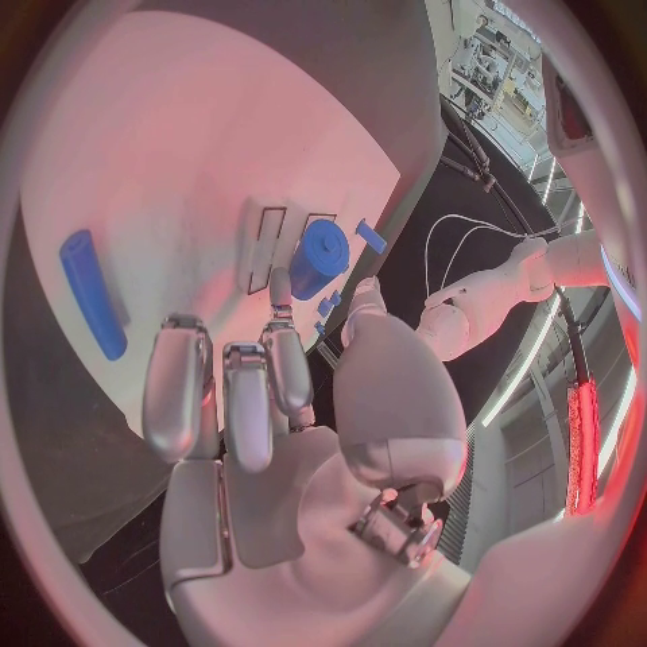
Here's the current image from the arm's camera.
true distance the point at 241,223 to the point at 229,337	0.088m
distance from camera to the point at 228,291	0.123m
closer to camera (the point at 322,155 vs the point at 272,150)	The point at 272,150
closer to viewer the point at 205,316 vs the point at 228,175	The point at 228,175
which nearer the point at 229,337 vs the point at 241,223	The point at 241,223
